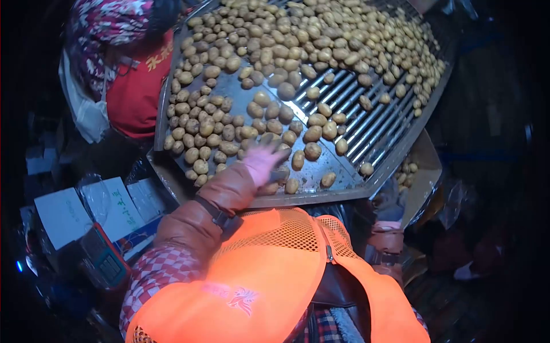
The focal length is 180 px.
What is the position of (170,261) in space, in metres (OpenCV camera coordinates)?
(-0.141, 0.137, 0.195)

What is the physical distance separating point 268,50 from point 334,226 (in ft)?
1.894

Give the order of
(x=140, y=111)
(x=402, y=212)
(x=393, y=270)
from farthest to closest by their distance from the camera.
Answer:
(x=140, y=111), (x=402, y=212), (x=393, y=270)

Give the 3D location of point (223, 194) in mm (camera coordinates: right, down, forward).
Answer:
(-97, 62, 366)

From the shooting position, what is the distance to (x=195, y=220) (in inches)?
12.30

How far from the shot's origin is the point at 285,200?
514 mm

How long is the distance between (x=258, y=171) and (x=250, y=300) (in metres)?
0.331

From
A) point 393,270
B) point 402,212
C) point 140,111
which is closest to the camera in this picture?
point 393,270

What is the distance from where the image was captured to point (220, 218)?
14.35 inches

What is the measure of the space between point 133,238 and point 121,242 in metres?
0.069

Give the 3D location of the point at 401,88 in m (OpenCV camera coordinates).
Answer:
(0.501, -0.293, 0.480)

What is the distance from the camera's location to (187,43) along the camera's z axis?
19.98 inches

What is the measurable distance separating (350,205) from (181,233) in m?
0.843

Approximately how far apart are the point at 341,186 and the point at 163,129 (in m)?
0.651

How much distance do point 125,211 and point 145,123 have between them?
1.593 ft

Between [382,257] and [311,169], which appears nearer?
[382,257]

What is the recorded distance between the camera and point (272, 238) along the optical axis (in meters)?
0.262

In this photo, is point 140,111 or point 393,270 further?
point 140,111

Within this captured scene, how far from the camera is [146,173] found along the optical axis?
1009 millimetres

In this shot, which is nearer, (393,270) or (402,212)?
(393,270)

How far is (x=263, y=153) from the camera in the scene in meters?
0.473

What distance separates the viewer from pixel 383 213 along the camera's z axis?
0.408 m

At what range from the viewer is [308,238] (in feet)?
0.865
